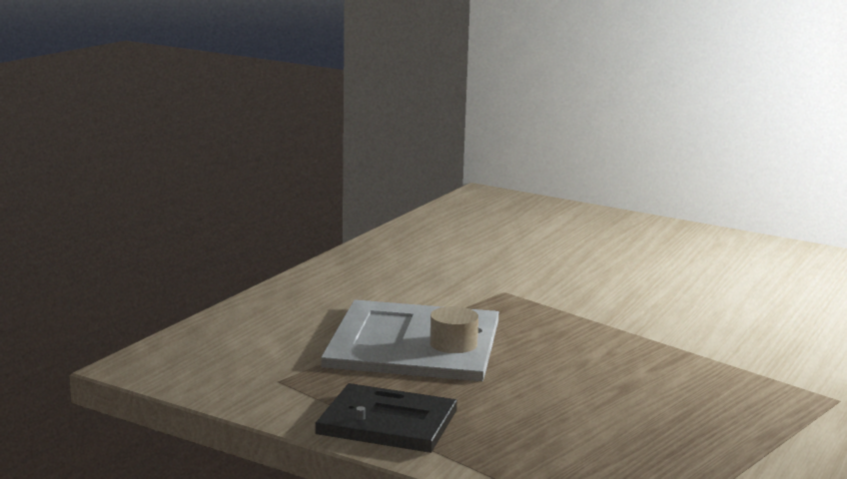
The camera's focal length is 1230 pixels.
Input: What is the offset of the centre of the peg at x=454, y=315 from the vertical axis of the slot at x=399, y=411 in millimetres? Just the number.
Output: 147
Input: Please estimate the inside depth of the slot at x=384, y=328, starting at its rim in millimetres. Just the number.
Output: 3
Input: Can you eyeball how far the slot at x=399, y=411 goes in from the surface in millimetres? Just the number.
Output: 3
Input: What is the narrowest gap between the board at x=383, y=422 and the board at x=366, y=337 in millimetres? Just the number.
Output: 48
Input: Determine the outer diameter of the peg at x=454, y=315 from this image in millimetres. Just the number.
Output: 43
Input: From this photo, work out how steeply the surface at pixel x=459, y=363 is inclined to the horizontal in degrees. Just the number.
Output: 0
